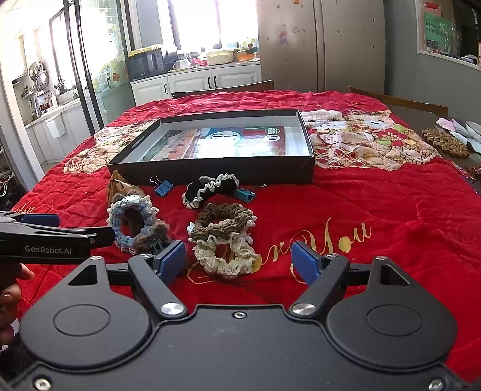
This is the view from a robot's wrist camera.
Operator: The blue binder clip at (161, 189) stays put; if you carried the black shallow box at (288, 168) there, would you move it right or left across the image?
1: left
2: right
Robot: 1: left
Operator: Does the brown-and-cream crocheted scrunchie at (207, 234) measure over 2.2 cm across?
1: No
2: Yes
Robot: 2: Yes
Operator: Against the brown-and-cream crocheted scrunchie, is the black shallow box at (288, 168) down or up in the picture?
1: down
2: up
Robot: 2: up
Operator: In the picture, is the brown-and-cream crocheted scrunchie further left or further right than the black shallow box at (288, 168)?
1: left
2: right
Robot: 1: left
Operator: So to get the blue binder clip to the brown-and-cream crocheted scrunchie, are we moving it closer to the camera or farther from the camera?
1: closer
2: farther
Robot: 1: closer
